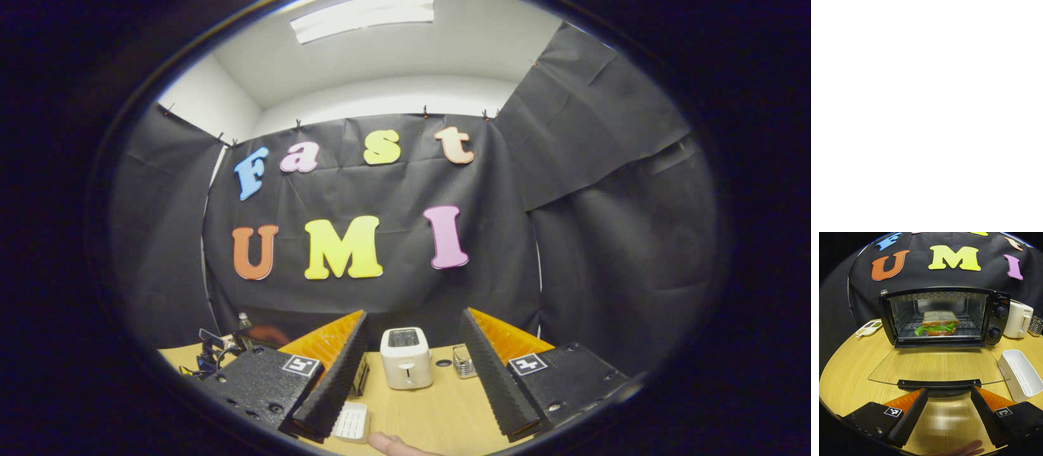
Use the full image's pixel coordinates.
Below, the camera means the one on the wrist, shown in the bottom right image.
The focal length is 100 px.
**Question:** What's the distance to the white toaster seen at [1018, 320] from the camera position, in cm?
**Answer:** Approximately 23.1 centimetres.

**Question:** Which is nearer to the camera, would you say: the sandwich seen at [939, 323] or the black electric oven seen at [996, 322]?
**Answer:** The nearer one is the black electric oven.

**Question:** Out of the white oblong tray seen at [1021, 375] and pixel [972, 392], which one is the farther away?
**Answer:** It's the white oblong tray seen at [1021, 375].

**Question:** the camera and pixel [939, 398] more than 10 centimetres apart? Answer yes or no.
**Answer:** Yes.

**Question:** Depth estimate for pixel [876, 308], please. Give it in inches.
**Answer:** Roughly 24.4 inches from the viewpoint.

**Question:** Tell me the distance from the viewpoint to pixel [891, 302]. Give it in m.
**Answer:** About 0.232 metres from the camera.

